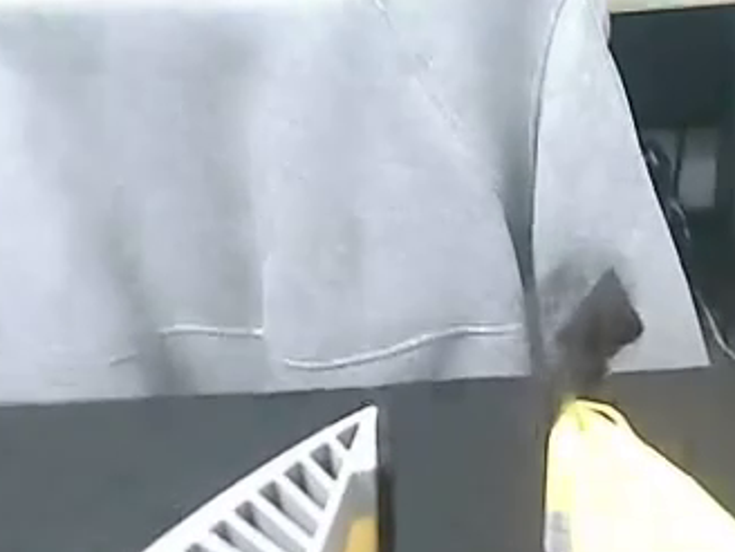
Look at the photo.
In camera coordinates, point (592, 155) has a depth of seven hundred twenty-four millimetres.
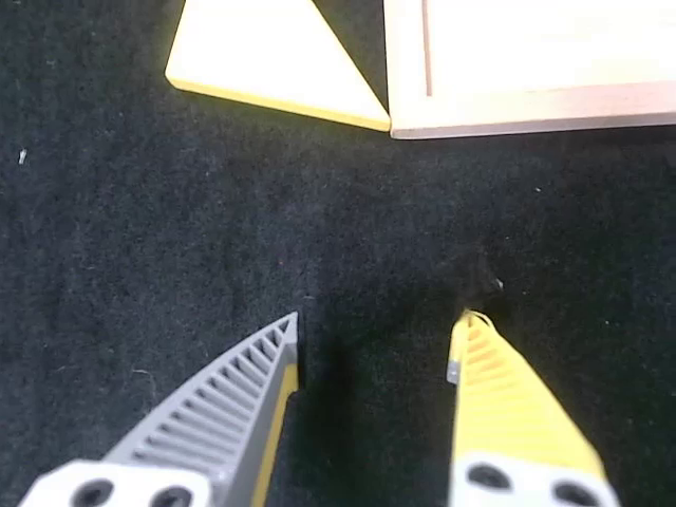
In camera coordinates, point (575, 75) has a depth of one hundred thirty-seven millimetres.
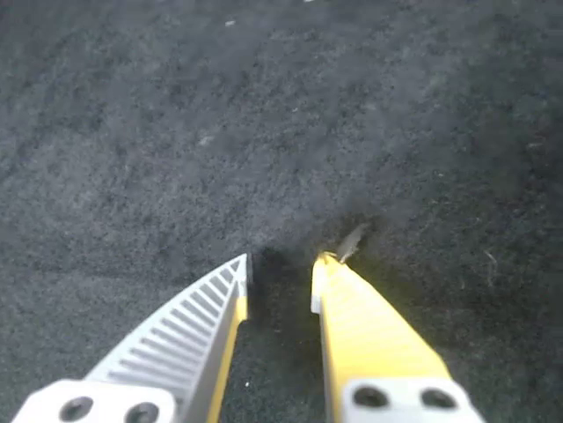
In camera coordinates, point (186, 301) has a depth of one hundred two millimetres.
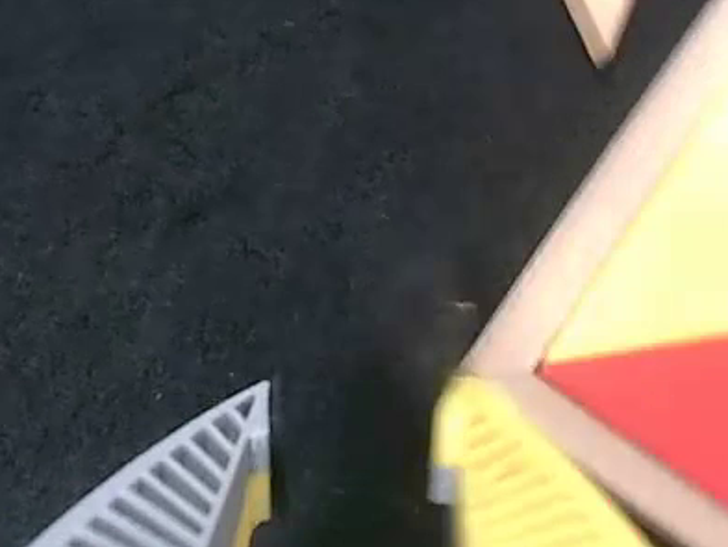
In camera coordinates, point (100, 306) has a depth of one hundred fifty-four millimetres.
